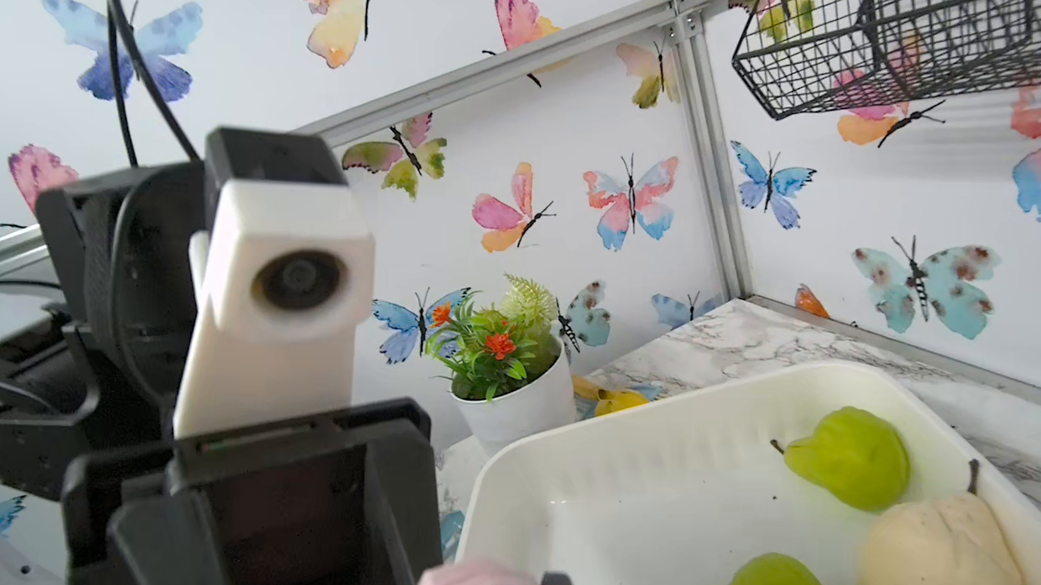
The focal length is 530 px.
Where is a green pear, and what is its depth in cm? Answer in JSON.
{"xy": [848, 458], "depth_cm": 38.6}
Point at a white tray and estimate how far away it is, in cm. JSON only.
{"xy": [639, 500], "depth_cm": 48.2}
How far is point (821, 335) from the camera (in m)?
0.618
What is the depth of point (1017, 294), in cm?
46.0
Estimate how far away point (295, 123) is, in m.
0.618
